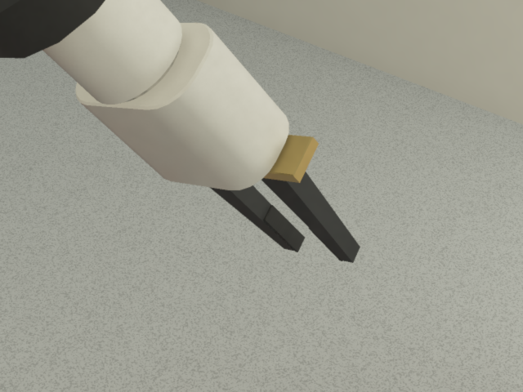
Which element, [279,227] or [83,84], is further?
[279,227]

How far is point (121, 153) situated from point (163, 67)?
8.085 ft

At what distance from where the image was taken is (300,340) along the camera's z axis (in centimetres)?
207.4

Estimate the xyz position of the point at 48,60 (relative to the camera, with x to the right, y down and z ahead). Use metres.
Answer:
(-0.787, -0.500, 3.321)

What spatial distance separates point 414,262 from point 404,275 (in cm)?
6.8

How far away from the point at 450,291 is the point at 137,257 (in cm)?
80.1

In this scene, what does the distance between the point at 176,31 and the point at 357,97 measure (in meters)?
2.858

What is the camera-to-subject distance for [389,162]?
2782 mm

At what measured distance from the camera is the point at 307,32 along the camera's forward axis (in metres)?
3.540

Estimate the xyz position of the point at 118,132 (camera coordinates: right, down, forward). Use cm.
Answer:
(-5.9, -2.6, 37.2)

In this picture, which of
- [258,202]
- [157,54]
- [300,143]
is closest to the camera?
[157,54]

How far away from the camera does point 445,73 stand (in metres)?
3.168

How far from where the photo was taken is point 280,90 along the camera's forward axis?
3.186 metres

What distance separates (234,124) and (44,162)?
244.6 cm

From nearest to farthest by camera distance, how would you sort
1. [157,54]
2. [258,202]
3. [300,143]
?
[157,54] < [300,143] < [258,202]

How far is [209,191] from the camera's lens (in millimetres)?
2603

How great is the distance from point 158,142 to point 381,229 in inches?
84.54

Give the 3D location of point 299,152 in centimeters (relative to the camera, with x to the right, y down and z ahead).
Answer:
(1.5, -1.8, 36.6)

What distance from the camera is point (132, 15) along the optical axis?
32.0 centimetres

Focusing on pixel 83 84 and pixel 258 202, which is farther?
pixel 258 202

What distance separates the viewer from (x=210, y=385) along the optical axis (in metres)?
1.944

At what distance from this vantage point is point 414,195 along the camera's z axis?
103.40 inches
